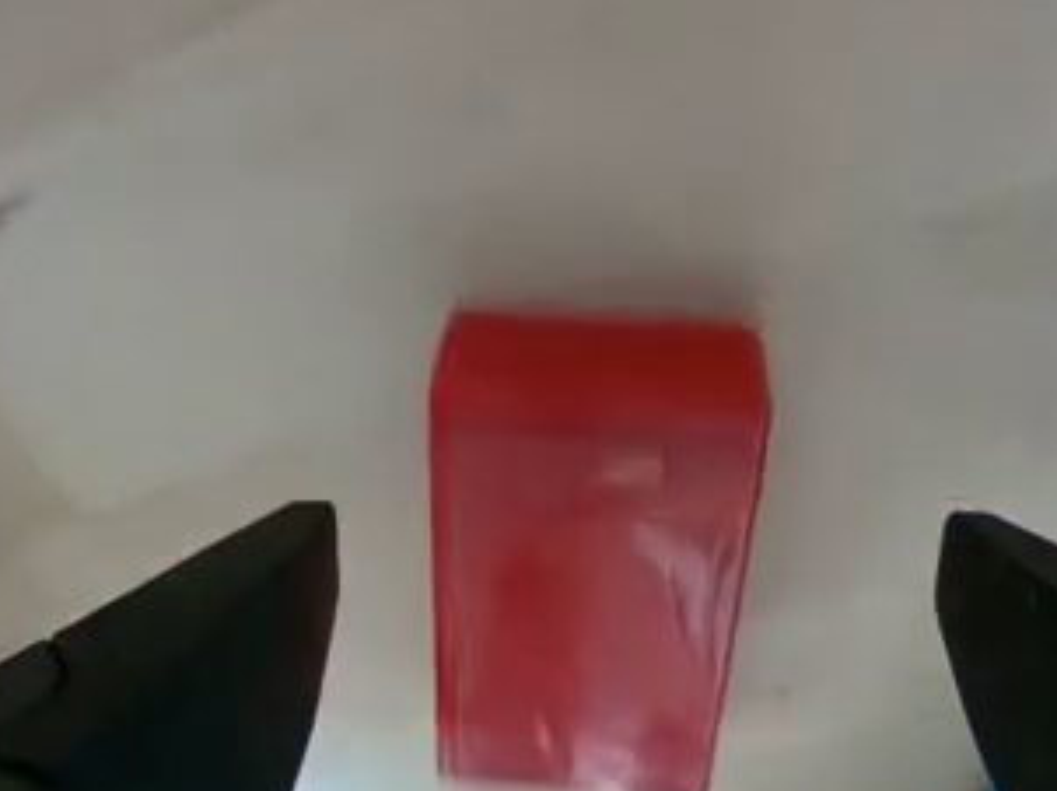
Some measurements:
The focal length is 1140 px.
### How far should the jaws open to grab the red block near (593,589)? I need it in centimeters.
approx. 3.3 centimeters

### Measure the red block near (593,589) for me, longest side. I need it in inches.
approx. 2.2 inches

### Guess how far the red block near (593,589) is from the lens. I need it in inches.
approx. 4.7 inches

